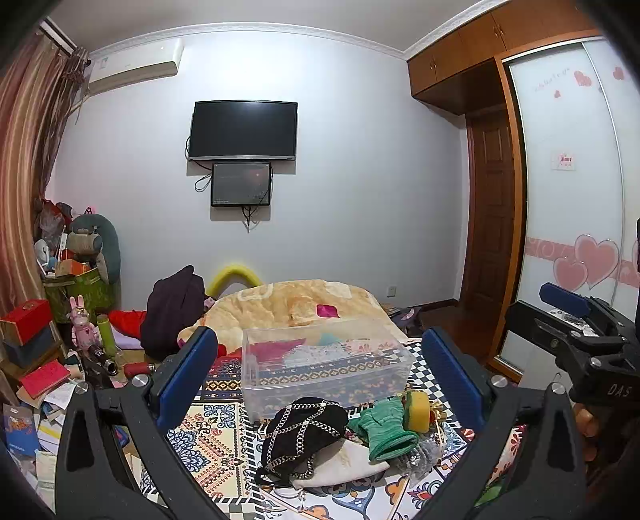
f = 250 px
- closer one? pixel (287, 458) / pixel (245, 418)
= pixel (287, 458)
- quick check: pixel (199, 210) or pixel (478, 149) closer to cam?
= pixel (199, 210)
- nearer the camera? pixel (211, 151) or pixel (346, 157)
= pixel (211, 151)
- Give the depth of pixel (324, 71) relative to the camera. Measure in metres. Leave out the unit.
= 1.55
